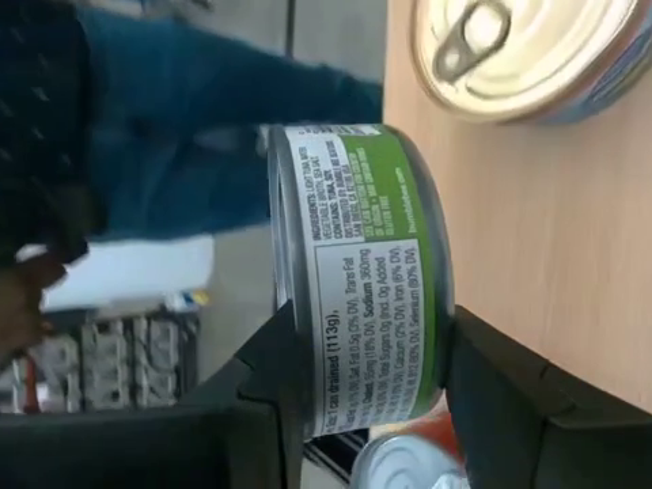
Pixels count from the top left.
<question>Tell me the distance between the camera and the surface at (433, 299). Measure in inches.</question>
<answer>3.5 inches</answer>
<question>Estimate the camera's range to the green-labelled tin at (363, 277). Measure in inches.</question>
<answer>3.4 inches</answer>
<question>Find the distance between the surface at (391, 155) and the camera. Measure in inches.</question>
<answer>3.8 inches</answer>
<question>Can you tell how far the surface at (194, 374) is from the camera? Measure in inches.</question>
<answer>128.3 inches</answer>
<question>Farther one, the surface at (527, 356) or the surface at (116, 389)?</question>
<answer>the surface at (116, 389)</answer>
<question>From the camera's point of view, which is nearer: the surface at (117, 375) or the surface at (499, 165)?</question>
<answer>the surface at (499, 165)</answer>
